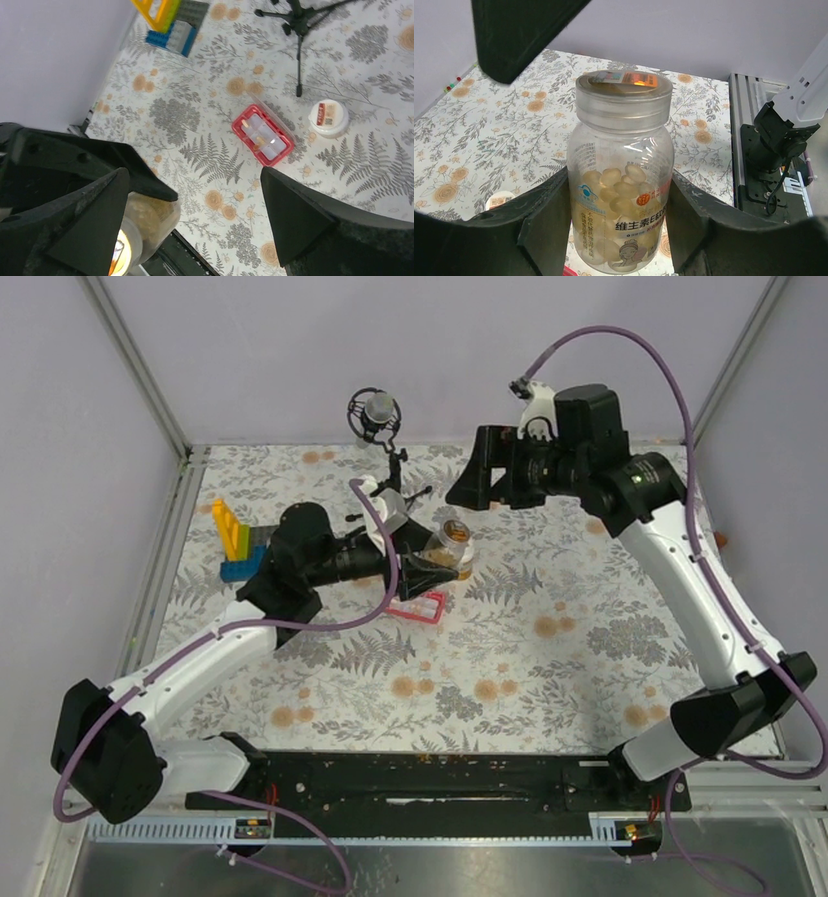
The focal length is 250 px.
Q1. What's the lateral misalignment of the pink box at (x=263, y=135) relative to the jaws? Use meters. Answer in a sentence.
A1. My estimate is 0.127 metres to the right.

Q2. Could you work out how far sideways the hand must move to line up with the white-capped bottle at (x=328, y=118)? Use meters. Tell me briefly.
A2. Looks like 0.173 metres to the right.

Q3. How much approach distance remains between the fingertips and the pink box at (x=263, y=135)? Use meters. Tell me briefly.
A3. Around 0.225 metres to go.

Q4. What's the forward offset of the white-capped bottle at (x=328, y=118) from the fingertips along the tool axis? Use meters. Tell me briefly.
A4. Something like 0.148 metres.

